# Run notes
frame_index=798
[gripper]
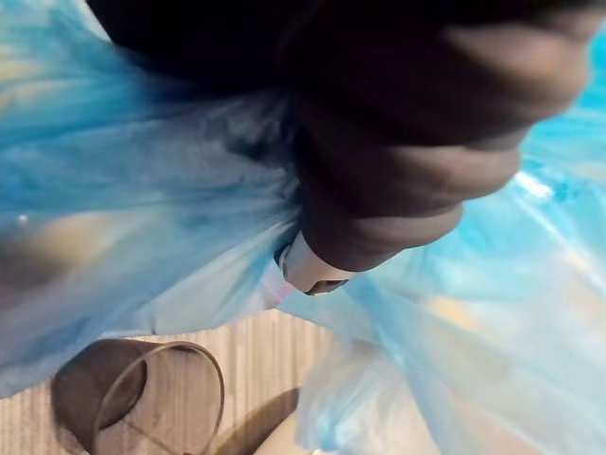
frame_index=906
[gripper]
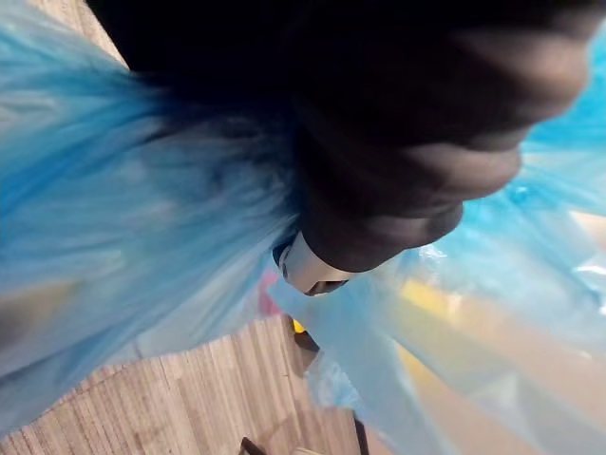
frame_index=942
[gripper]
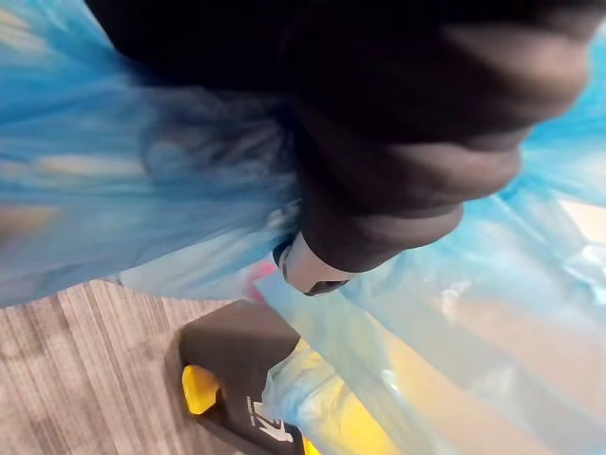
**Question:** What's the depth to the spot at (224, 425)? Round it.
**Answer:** 26 inches.

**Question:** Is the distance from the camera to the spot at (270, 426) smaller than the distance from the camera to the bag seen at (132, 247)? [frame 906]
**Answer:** No.

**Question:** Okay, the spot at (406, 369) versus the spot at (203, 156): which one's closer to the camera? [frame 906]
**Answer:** The spot at (203, 156).

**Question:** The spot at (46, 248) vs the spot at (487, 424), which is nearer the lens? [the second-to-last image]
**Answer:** The spot at (46, 248).

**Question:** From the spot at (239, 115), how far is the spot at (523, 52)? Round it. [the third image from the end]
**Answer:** 3 inches.

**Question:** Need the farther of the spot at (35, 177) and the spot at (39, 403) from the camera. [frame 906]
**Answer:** The spot at (39, 403).

